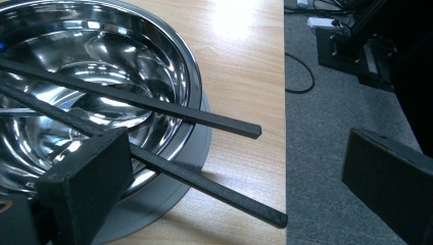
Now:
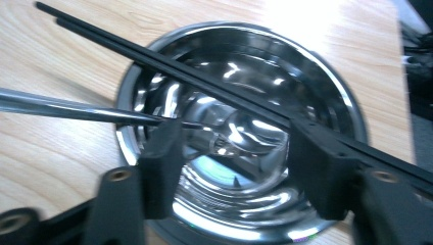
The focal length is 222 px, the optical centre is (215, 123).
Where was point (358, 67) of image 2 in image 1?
[241, 31]
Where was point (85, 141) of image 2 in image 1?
out of view
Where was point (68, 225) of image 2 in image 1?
on the gripper
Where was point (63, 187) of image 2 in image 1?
out of view
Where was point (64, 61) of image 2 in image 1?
out of view
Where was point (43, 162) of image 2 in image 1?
out of view
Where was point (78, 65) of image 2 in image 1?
out of view
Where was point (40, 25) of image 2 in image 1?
out of view
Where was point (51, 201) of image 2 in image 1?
out of view
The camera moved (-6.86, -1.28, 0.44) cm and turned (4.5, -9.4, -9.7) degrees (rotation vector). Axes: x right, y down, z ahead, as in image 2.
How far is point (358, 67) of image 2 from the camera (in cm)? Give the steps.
Same point in image 1: (241, 31)
Lens distortion: small
Without the rotation = (241, 31) rotated by (-4.5, 9.4, 9.7) degrees = (292, 56)
Parallax in x = 292 - 358 = -66 px
Pixels from centre = 292 - 215 = 77 px
Depth = (focal length * move right - pixels from centre * move ahead) / parallax = (222 * (-6.86) - 77 * 0.44) / (-66) = (-1522.92 - 33.88) / (-66) = -1556.8 / (-66) = 23.6 cm
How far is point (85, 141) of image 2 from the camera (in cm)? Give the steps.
Same point in image 1: out of view, so can't triangulate
Depth by eye ~ 14.8 cm
